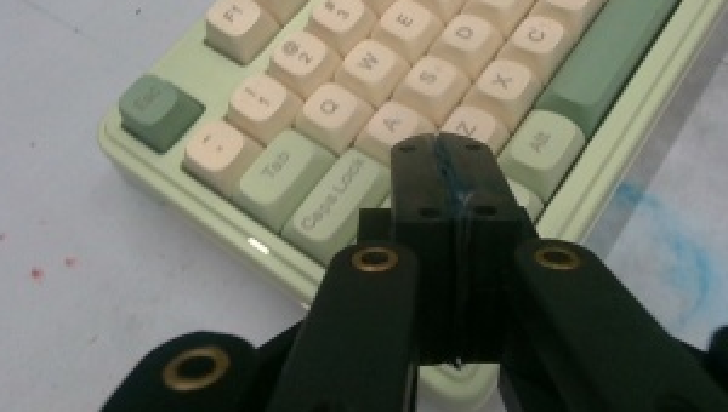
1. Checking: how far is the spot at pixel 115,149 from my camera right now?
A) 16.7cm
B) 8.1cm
A
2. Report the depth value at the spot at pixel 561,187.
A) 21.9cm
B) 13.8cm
B
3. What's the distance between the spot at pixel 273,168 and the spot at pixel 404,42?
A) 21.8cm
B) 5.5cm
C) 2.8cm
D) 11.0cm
B
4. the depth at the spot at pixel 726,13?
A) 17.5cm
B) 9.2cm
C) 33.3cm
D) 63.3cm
A
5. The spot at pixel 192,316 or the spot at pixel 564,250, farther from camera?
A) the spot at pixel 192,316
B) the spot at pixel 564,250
A
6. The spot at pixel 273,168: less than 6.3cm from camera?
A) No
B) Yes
A
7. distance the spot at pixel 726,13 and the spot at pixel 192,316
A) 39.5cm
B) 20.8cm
B
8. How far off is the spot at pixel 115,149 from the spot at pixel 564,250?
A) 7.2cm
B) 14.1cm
B
